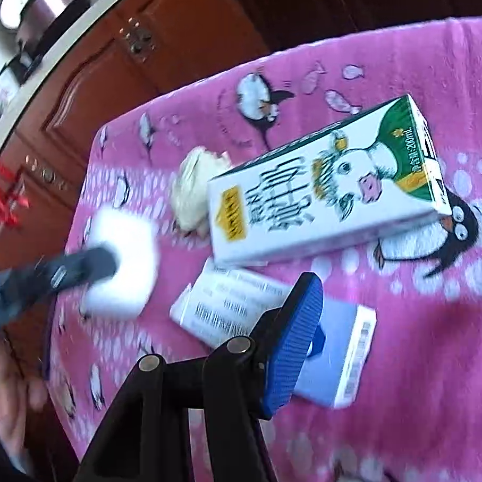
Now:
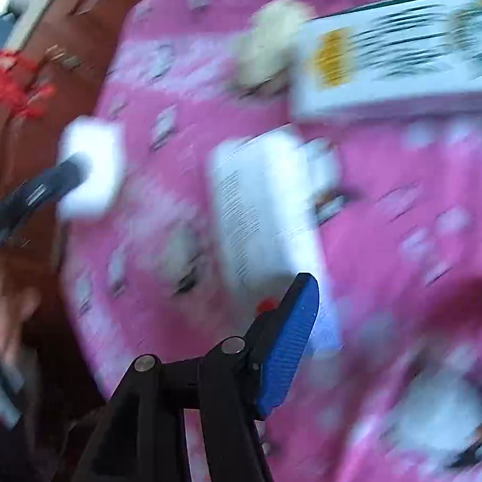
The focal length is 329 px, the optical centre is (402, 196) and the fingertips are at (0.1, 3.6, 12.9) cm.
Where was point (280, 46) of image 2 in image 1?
[201, 195]
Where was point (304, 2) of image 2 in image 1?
[218, 151]
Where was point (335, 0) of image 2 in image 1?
[246, 144]
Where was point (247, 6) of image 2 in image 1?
[182, 146]
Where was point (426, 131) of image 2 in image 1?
[324, 266]
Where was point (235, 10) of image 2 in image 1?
[173, 149]
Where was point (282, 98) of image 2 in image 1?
[210, 243]
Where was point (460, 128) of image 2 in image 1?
[350, 261]
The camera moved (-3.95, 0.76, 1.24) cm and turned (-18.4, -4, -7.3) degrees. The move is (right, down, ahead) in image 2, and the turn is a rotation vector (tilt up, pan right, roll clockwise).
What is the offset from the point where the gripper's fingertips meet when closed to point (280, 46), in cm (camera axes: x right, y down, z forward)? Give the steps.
In image 1: (201, 195)
Lens distortion: too large to triangulate
Depth by eye: about 14.8 cm
Right of the camera: about -6.3 cm
Down from the camera: about -7.7 cm
Offset = (right, down, depth) - fingertips = (-6.3, -7.7, 14.8) - (0.1, 3.6, 12.9) = (-6.4, -11.3, 1.9) cm
Between the fingers? no
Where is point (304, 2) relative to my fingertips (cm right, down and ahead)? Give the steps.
In image 1: (218, 151)
Lens distortion: too large to triangulate
Depth by eye: about 16.1 cm
Right of the camera: about -5.7 cm
Down from the camera: about -11.3 cm
Offset = (right, down, depth) - fingertips = (-5.7, -11.3, 16.1) - (0.1, 3.6, 12.9) = (-5.8, -14.9, 3.2) cm
Between the fingers? no
